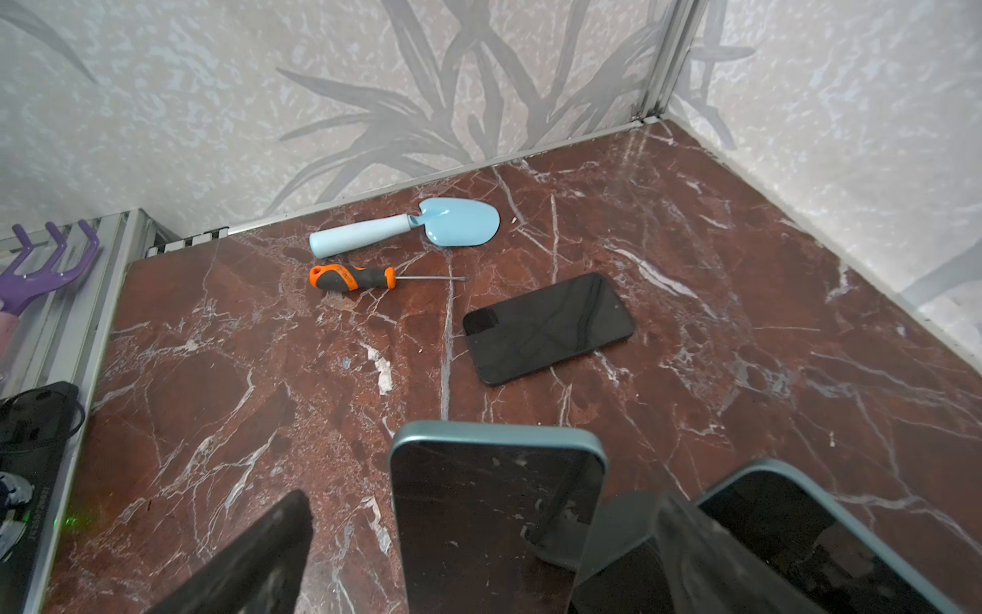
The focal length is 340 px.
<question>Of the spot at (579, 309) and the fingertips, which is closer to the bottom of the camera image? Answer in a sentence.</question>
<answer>The fingertips are nearer the bottom of the camera image than the spot at (579, 309).</answer>
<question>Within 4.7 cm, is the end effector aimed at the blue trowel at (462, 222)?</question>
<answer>yep</answer>
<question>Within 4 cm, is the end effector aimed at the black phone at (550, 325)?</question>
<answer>nope</answer>
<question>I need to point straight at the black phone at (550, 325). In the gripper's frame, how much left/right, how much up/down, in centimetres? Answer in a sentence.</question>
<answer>Shift 6.1 cm to the right and 6.2 cm down.</answer>
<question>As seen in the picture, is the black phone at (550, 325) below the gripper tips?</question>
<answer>Nope.</answer>
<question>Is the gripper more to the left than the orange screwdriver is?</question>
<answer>nope</answer>
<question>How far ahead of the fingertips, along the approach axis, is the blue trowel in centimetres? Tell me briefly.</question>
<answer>31.2 cm ahead.</answer>
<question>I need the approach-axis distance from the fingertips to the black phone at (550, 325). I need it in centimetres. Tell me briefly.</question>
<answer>Still 21.0 cm.</answer>
